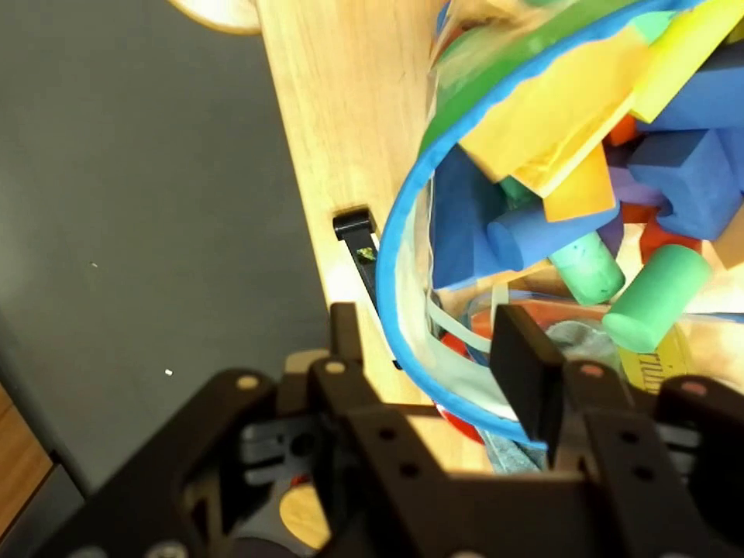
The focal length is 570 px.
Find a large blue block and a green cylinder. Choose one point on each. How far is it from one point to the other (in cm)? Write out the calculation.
Large blue block: pixel (678, 163), depth ≈ 35.7 cm
Green cylinder: pixel (647, 308), depth ≈ 38.8 cm
Gap in the image plane ≈ 9.3 cm
Depth gap = 38.8 - 35.7 = 3.1 cm
Distance = √(gap in the image plane² + depth gap²) = √(9.3² + 3.1²) = 9.8 cm
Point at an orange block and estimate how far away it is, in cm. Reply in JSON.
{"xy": [582, 196], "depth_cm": 36.0}
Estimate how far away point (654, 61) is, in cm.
32.7
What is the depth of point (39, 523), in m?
3.131
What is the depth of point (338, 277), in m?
0.675
